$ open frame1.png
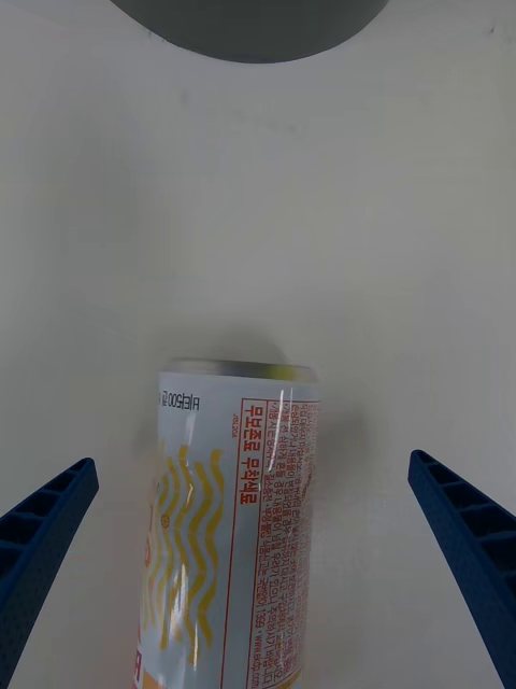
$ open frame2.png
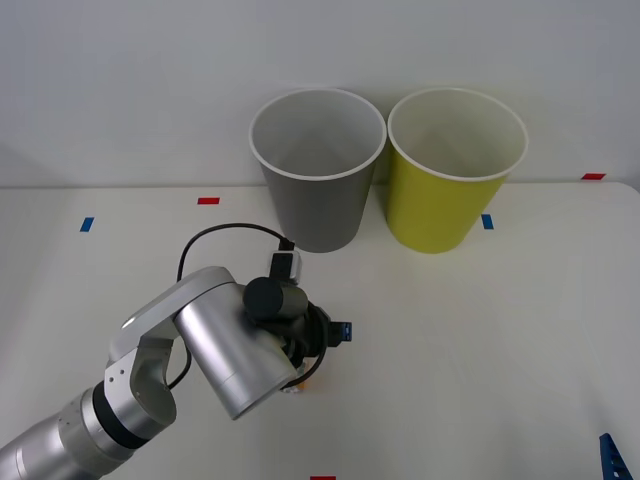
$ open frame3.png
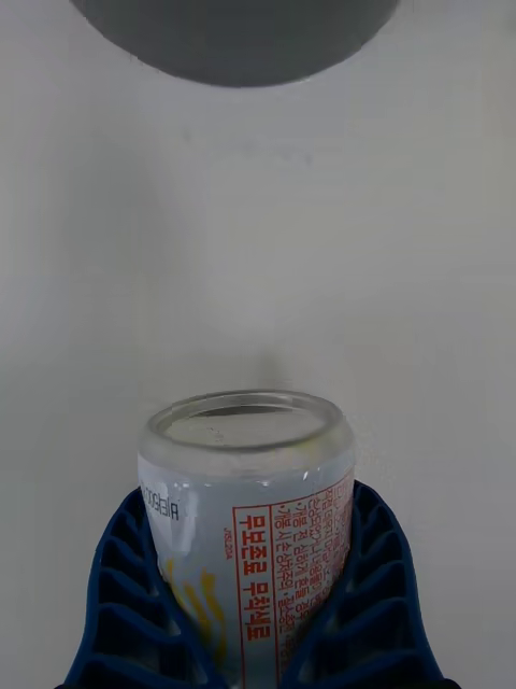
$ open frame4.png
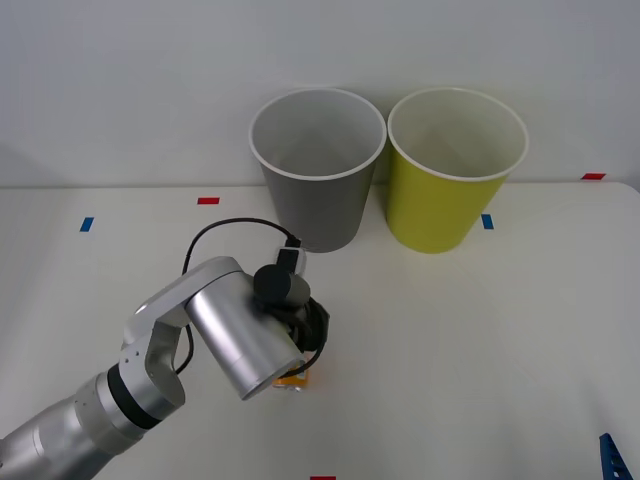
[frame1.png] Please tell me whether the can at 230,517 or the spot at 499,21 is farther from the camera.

My answer is the spot at 499,21.

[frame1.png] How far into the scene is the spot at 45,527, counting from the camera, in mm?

101 millimetres.

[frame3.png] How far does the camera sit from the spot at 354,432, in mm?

Close to 157 millimetres.

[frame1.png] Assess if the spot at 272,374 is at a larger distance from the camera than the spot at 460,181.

no

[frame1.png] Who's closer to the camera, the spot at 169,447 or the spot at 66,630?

That's the spot at 169,447.

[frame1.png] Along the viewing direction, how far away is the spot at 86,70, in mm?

Roughly 166 millimetres from the viewpoint.

